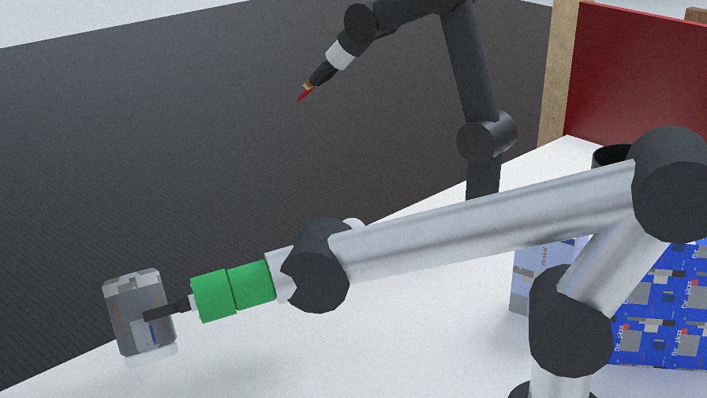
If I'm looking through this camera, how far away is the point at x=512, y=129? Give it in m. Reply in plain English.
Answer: Maybe 1.47 m.
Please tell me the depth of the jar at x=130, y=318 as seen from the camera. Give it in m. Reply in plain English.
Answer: It's 1.10 m away.
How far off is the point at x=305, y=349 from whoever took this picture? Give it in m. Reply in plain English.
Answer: Roughly 1.24 m from the viewpoint.
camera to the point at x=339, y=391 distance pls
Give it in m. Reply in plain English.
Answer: The depth is 1.16 m.
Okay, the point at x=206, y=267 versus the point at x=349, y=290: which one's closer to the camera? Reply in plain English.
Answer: The point at x=349, y=290 is closer.
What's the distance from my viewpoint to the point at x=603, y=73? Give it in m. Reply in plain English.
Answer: It's about 1.90 m away.
